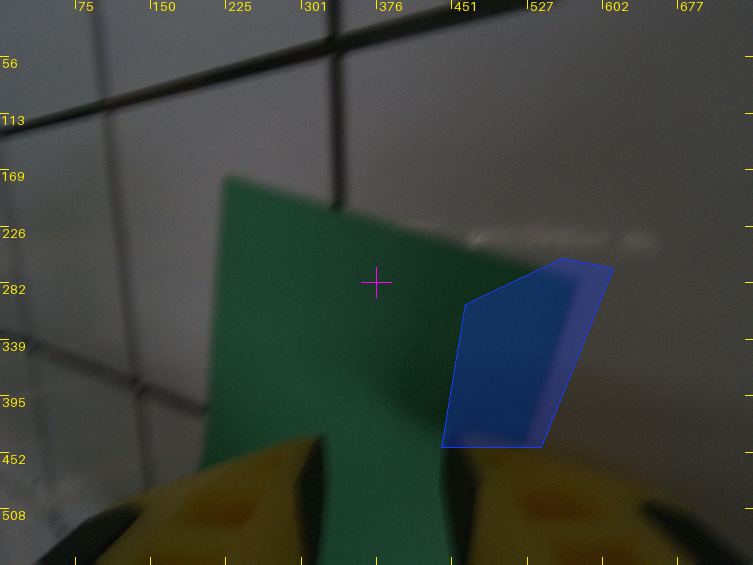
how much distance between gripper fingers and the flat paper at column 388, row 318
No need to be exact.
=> around 3 centimetres
